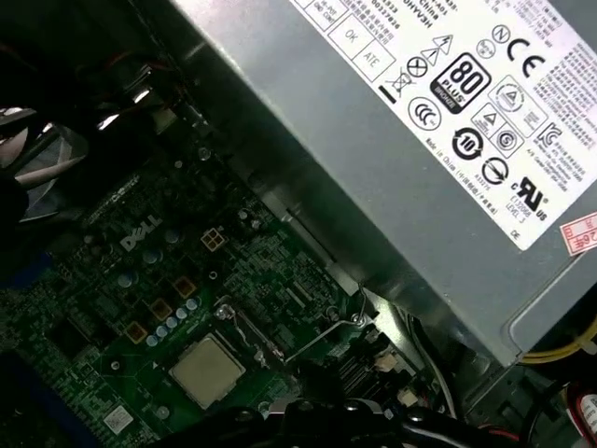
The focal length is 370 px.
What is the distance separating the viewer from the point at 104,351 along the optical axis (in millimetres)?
209

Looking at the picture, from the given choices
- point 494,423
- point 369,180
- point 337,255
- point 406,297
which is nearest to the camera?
point 369,180

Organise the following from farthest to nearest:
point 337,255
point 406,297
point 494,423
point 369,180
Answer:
1. point 494,423
2. point 337,255
3. point 406,297
4. point 369,180

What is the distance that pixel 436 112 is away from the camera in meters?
0.08

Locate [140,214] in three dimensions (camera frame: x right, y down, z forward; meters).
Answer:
(-0.092, -0.008, 0.212)

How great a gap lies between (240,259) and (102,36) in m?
0.13

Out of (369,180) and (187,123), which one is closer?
(369,180)

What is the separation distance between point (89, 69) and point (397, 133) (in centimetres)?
11.8

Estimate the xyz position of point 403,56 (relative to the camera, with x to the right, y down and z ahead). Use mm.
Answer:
(22, -36, 78)

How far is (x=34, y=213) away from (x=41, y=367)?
0.10 m

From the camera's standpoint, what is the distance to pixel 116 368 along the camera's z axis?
208 mm

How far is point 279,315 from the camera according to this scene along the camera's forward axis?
0.22 m

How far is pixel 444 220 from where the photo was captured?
0.08 metres

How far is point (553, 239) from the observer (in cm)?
7.9

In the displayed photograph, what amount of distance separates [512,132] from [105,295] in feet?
0.69

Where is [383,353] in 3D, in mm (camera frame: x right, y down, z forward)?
(48, 70, 207)

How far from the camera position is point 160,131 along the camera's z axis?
188 mm

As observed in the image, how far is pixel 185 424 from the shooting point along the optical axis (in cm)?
21.0

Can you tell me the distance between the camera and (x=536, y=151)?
7.9cm

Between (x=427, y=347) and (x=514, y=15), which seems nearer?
(x=514, y=15)

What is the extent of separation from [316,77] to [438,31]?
28mm

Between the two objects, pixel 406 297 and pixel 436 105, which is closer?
pixel 436 105

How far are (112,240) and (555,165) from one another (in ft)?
0.69
